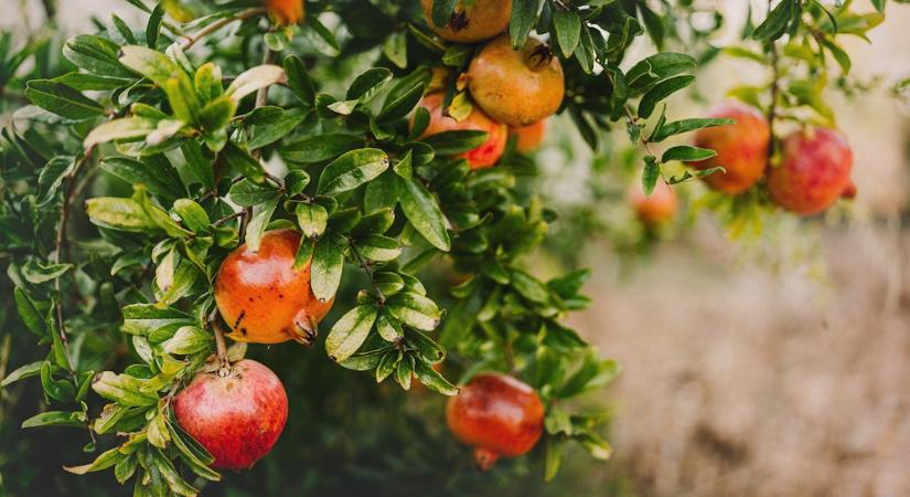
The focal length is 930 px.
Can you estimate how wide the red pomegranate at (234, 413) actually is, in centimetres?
My estimate is 8.0 cm.
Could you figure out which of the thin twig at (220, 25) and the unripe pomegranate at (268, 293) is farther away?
The thin twig is the more distant one.
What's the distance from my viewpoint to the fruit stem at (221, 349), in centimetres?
67.9 cm or so.
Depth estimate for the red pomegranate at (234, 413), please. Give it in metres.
Approximately 0.662 m.
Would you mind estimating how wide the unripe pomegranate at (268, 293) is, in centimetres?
8.3 cm wide.
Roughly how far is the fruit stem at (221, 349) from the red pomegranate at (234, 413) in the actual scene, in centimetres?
They're about 4.9 cm apart.
